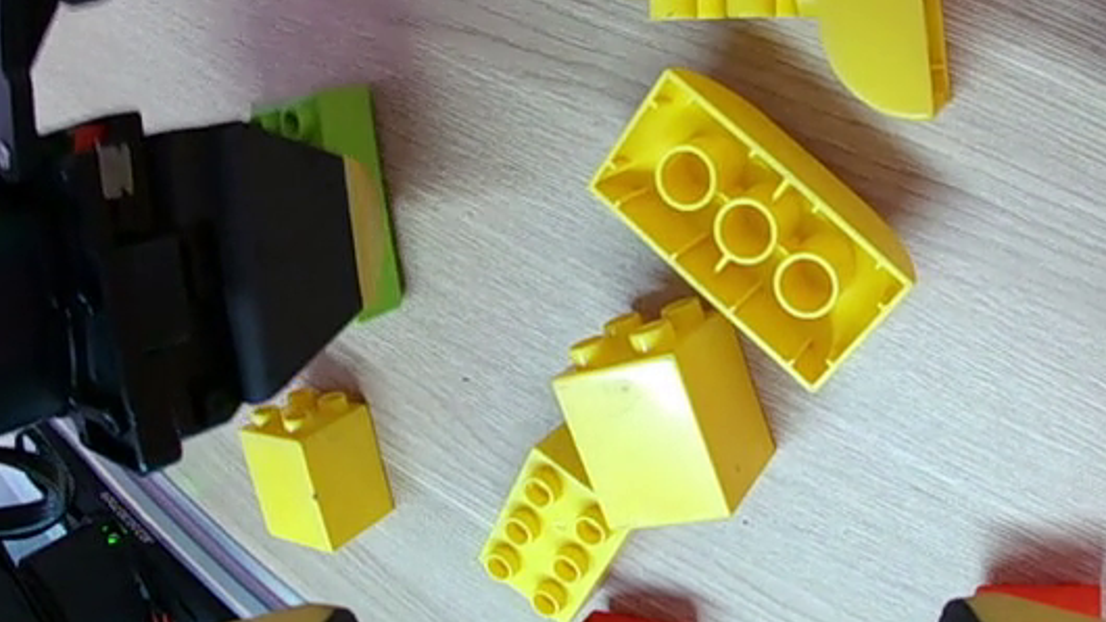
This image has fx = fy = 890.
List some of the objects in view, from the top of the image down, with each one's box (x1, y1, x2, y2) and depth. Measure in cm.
- yellow toy brick: [591, 71, 916, 390]; 17.7 cm
- yellow toy brick: [553, 298, 774, 528]; 17.9 cm

